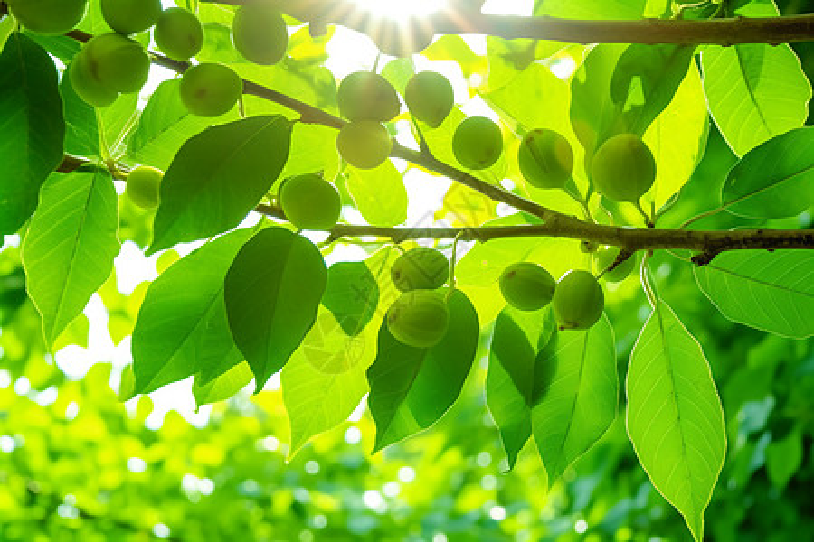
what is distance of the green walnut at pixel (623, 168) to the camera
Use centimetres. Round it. around 61 cm
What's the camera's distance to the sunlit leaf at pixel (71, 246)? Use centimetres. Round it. around 65 cm
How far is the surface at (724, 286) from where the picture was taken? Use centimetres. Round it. around 71 cm
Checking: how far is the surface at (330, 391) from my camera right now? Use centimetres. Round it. around 68 cm
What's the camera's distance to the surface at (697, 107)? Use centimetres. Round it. around 71 cm
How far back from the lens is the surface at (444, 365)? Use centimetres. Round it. around 65 cm
